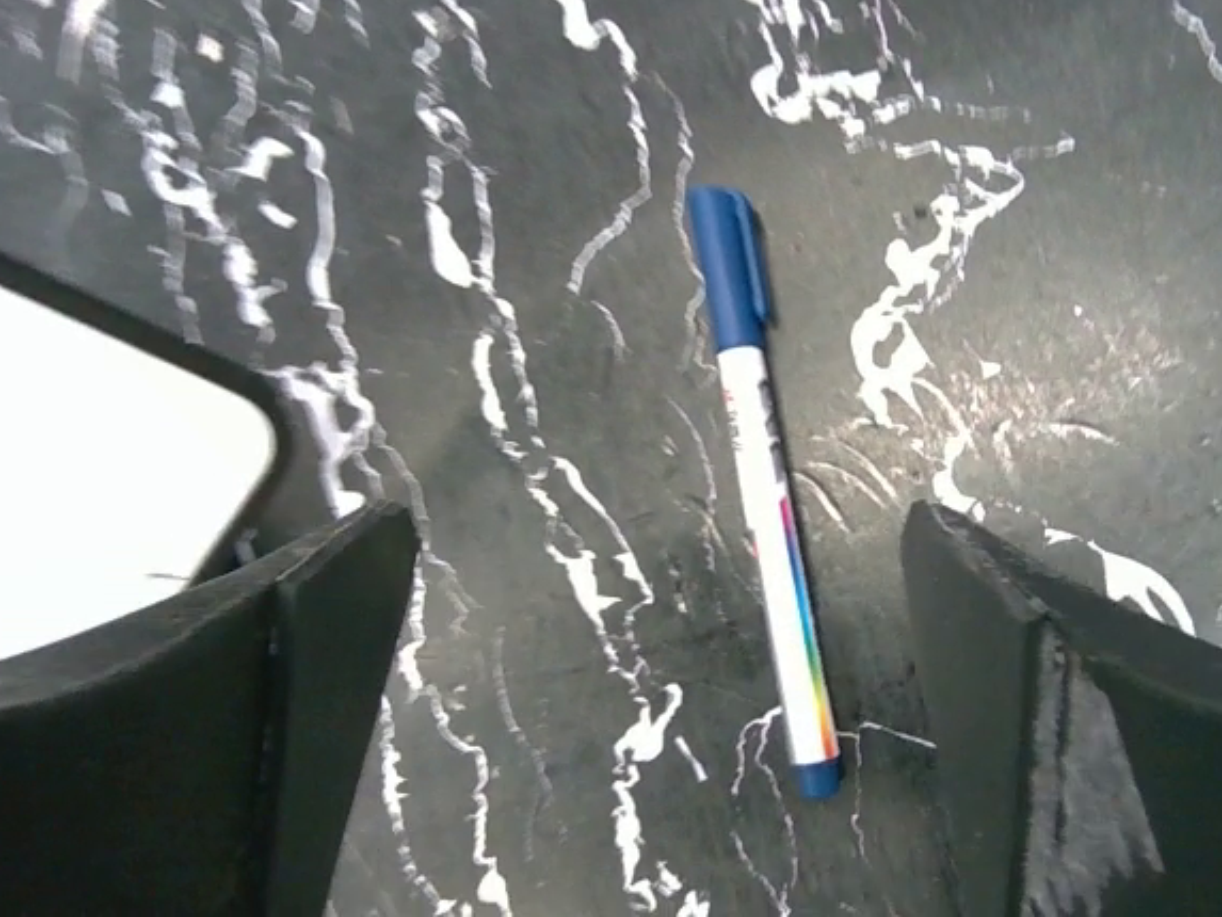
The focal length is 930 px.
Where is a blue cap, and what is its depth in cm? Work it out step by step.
Location: (724, 233)
Edge pixels: (713, 187), (747, 343)
Size in pixels = sqrt((747 - 713)^2 + (343 - 187)^2) = 160 px
Real size: about 3.9 cm
Depth = focal length * real size / size in pixels = 930 * 3.9 / 160 = 22.7 cm
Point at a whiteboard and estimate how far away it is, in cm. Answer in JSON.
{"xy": [33, 468], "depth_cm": 20.5}
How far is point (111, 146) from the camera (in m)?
0.304
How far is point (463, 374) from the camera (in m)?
0.246
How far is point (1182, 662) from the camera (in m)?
0.081
